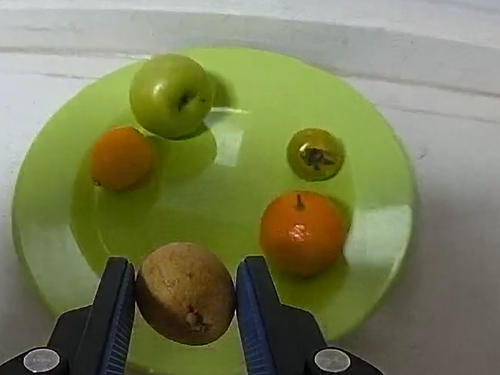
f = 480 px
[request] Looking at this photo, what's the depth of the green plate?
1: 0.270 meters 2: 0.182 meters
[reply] 1: 0.270 meters
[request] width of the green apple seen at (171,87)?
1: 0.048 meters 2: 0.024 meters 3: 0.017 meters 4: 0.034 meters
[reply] 1: 0.048 meters
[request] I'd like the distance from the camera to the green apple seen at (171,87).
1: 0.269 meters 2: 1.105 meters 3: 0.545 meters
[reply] 1: 0.269 meters
